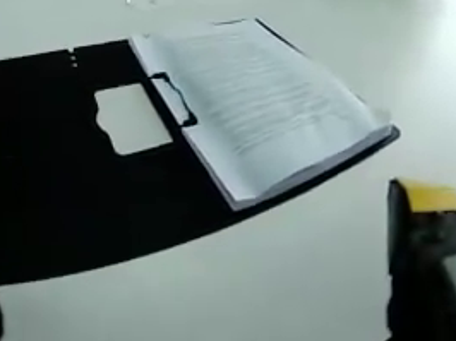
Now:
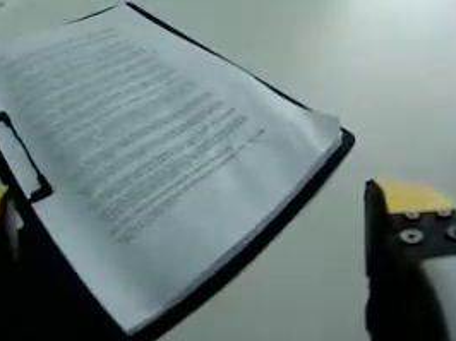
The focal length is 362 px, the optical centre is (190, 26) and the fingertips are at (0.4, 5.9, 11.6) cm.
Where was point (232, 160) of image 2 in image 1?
[318, 122]
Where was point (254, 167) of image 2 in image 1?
[331, 128]
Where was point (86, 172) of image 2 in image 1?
[223, 112]
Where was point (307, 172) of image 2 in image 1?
[365, 139]
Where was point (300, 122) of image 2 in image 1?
[365, 111]
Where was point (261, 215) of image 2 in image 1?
[332, 153]
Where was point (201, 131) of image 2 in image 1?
[300, 103]
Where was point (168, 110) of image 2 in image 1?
[280, 88]
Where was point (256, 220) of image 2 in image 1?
[328, 155]
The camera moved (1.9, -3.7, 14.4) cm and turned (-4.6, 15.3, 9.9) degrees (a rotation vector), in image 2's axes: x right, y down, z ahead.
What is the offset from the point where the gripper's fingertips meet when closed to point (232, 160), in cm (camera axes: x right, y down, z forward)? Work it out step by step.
Same point in image 1: (318, 122)
Lens distortion: large, but it has little effect on this depth
With the camera's turn undone = (318, 122) rotated by (4.6, -15.3, -9.9) degrees = (227, 73)
Disparity in y = 73 - 160 = -87 px
Pixels from centre = 73 - 26 = 47 px
Depth = (focal length * move down - pixels from centre * move ahead) / disparity = (362 * (-3.7) - 47 * 14.4) / (-87) = (-1339.4 - 676.8) / (-87) = -2016.2 / (-87) = 23.2 cm
Right of the camera ~ 2.9 cm
Down from the camera ~ 9.1 cm
Offset = (right, down, depth) - fingertips = (2.9, 9.1, 23.2) - (0.4, 5.9, 11.6) = (2.5, 3.2, 11.6) cm
Would closing now pinch that exact spot? no
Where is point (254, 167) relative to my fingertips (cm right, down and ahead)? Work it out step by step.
Same point in image 1: (331, 128)
Lens distortion: large, but it has little effect on this depth
With the camera's turn undone = (331, 128) rotated by (4.6, -15.3, -9.9) degrees = (238, 76)
Disparity in y = 76 - 167 = -91 px
Pixels from centre = 76 - 26 = 50 px
Depth = (focal length * move down - pixels from centre * move ahead) / disparity = (362 * (-3.7) - 50 * 14.4) / (-91) = (-1339.4 - 720) / (-91) = -2059.4 / (-91) = 22.6 cm
Right of the camera ~ 4.3 cm
Down from the camera ~ 9.4 cm
Offset = (right, down, depth) - fingertips = (4.3, 9.4, 22.6) - (0.4, 5.9, 11.6) = (3.9, 3.5, 11.0) cm
Would closing now pinch that exact spot? no
